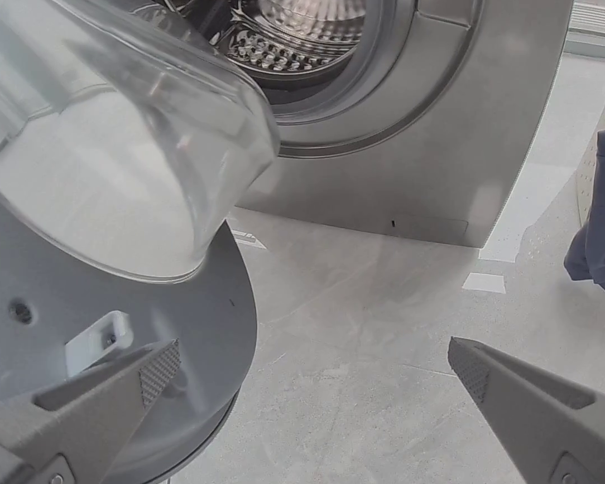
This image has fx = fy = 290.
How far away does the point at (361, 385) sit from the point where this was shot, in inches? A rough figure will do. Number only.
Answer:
18
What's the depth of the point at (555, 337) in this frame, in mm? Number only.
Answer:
383
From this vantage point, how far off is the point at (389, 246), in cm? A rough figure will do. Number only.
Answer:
55
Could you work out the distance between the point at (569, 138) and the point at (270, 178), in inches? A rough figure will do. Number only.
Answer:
27
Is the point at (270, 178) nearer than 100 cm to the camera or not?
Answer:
Yes
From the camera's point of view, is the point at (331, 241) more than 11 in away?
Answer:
Yes
